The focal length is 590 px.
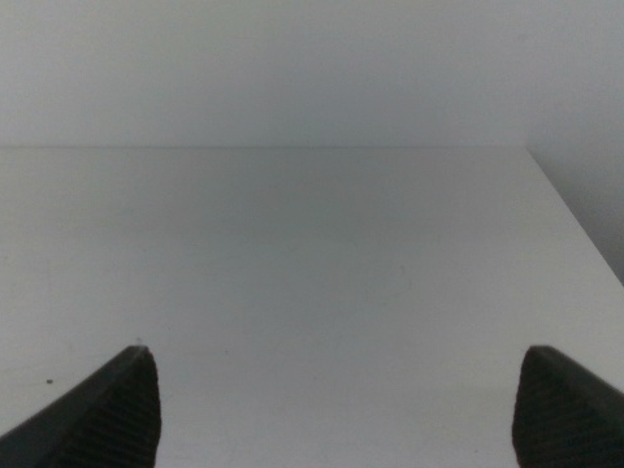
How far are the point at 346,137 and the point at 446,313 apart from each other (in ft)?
0.941

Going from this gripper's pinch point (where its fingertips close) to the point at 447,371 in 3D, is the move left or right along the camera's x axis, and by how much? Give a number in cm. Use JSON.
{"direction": "right", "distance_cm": 7.7}

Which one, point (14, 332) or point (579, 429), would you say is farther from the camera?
point (14, 332)

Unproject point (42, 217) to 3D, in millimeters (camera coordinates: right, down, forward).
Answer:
(-236, -14, 515)

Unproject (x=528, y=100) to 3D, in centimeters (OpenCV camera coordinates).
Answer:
(22.2, -13.7, 60.9)

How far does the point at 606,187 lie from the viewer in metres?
0.657

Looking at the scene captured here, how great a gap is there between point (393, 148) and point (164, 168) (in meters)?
0.245

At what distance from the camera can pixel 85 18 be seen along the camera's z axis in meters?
0.575

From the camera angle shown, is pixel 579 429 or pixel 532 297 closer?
pixel 579 429

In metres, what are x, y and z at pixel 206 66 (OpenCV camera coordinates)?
(-0.108, -0.170, 0.598)

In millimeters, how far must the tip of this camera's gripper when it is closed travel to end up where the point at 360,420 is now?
229

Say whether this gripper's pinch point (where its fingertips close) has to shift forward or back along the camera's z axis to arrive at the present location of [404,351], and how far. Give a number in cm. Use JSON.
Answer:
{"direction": "forward", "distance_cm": 25.5}

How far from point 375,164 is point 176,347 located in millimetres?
316

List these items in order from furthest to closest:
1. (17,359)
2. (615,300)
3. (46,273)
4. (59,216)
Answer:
(59,216), (46,273), (615,300), (17,359)

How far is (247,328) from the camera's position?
39.4 cm

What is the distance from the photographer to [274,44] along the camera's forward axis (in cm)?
58.3

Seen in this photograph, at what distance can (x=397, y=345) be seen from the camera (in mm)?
379

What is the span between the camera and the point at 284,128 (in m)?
0.632

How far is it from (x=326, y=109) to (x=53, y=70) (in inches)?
11.16

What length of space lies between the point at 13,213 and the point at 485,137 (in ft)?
1.543

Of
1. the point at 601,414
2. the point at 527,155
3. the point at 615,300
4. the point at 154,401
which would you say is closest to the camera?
the point at 601,414

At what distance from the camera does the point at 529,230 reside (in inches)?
19.54

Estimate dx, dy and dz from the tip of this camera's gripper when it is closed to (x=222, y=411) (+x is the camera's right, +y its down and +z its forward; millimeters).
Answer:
(-56, 69, 216)

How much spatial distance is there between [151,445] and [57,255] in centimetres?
39.1

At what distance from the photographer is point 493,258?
1.516 feet

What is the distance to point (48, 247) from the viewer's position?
47.5 cm
